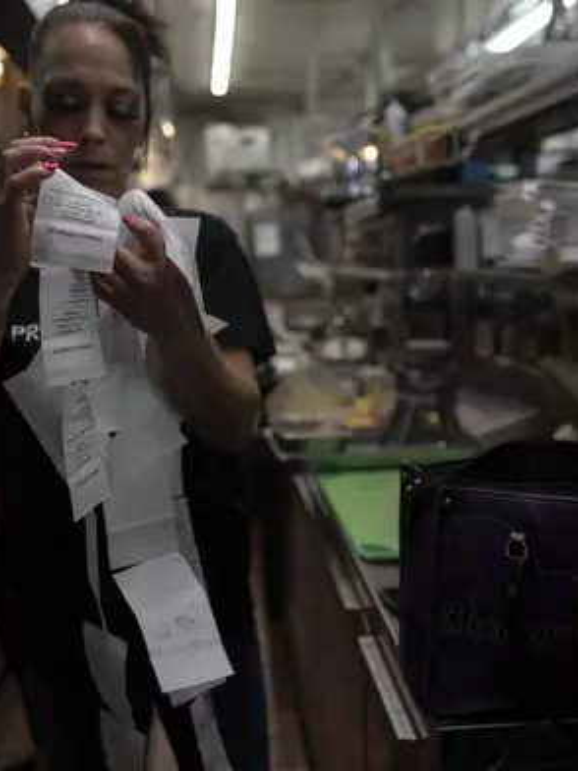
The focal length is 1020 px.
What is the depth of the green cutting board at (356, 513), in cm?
219.7
